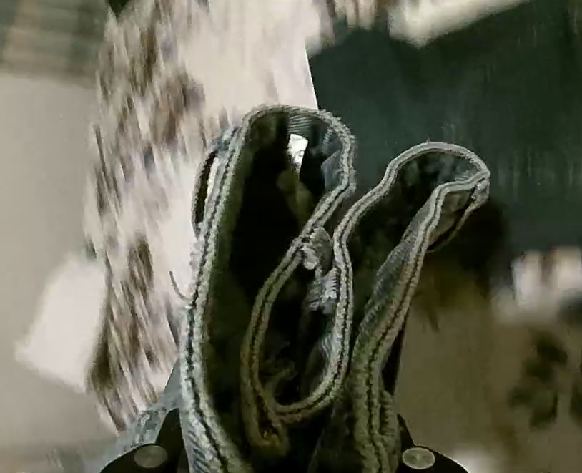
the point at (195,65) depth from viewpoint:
59 cm
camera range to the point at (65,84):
148 cm
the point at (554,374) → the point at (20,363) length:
167 cm
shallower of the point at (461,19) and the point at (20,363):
the point at (461,19)
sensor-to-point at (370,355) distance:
9 cm
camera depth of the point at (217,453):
6 cm
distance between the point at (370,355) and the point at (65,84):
176 cm
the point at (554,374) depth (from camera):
23 cm
